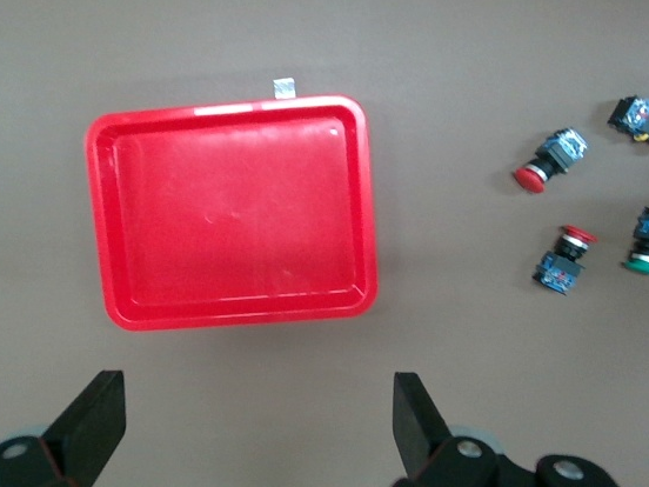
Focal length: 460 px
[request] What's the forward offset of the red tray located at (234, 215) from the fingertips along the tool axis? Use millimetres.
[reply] That'd be 408 millimetres.
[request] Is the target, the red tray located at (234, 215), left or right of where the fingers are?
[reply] For the red tray located at (234, 215), it's left.
